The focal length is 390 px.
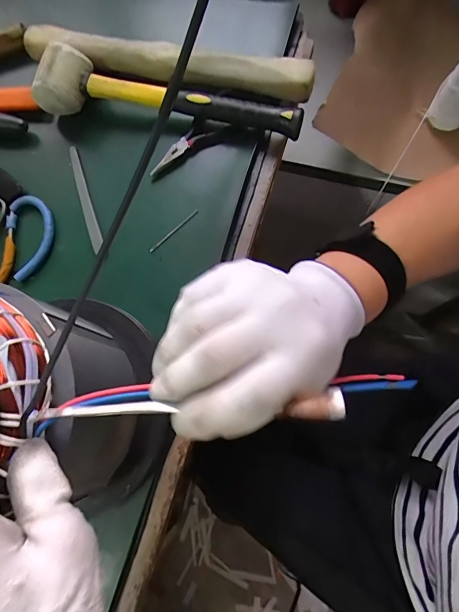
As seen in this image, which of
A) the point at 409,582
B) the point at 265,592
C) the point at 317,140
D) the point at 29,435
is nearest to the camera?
the point at 29,435

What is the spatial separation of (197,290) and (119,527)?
26.5cm

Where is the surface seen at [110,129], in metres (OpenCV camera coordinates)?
(-0.142, -0.210, 0.464)

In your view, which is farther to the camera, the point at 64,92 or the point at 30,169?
the point at 30,169

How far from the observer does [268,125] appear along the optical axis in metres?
0.399

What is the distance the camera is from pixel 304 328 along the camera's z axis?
0.181 m

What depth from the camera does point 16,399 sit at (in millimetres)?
190

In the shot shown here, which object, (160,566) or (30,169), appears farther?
(160,566)

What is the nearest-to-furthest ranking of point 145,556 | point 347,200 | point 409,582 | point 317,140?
point 145,556, point 409,582, point 317,140, point 347,200

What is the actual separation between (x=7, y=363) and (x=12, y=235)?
270mm

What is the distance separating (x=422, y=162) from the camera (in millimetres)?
677

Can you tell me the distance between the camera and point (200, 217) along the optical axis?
39.5 centimetres

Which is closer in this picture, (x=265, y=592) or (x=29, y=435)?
(x=29, y=435)

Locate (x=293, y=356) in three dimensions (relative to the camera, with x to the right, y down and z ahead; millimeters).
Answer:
(29, 23, 176)

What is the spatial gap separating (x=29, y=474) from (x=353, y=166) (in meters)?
0.552

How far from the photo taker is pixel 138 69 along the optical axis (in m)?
0.433

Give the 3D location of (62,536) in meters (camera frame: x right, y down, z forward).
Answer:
(-0.069, 0.095, 0.161)

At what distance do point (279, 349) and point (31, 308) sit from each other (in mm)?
162

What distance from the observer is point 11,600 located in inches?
5.46

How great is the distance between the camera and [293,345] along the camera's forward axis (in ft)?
0.582

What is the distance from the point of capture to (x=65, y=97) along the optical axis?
40.6 cm

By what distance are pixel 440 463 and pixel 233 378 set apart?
0.315 meters

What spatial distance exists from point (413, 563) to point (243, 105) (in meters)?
0.486
